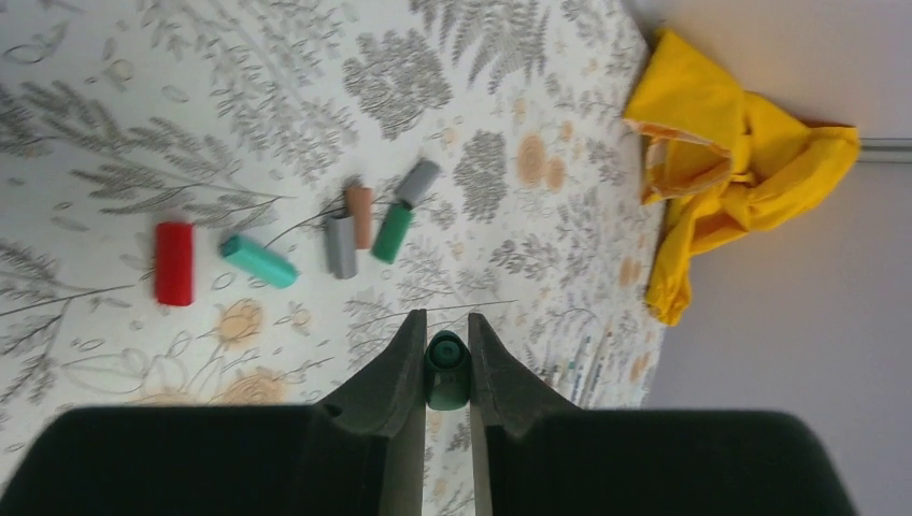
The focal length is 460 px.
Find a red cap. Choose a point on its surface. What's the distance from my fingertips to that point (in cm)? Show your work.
Where the fingertips would meet: at (451, 321), depth ~ 14.9 cm
Red cap: at (172, 231), depth ~ 16.6 cm
Ahead = object depth - fingertip depth = 16.6 - 14.9 = 1.7 cm
Right of the fingertips ~ -10.1 cm
Down from the fingertips ~ -3.0 cm
Straight-line distance = sqrt(ahead**2 + right**2 + down**2) = sqrt(1.7**2 + (-10.1)**2 + (-3.0)**2) = 10.7 cm
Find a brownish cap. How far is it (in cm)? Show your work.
Position in the image: (359, 196)
Edges: (358, 186), (358, 248)
Span in the image = 248 - 186 = 62 px
Physical span ~ 3.1 cm
Depth = focal length * physical span / span in the image = 460 * 3.1 / 62 = 23.0 cm
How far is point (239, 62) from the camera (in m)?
0.180
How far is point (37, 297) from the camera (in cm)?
14.6
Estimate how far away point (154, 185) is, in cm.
16.5
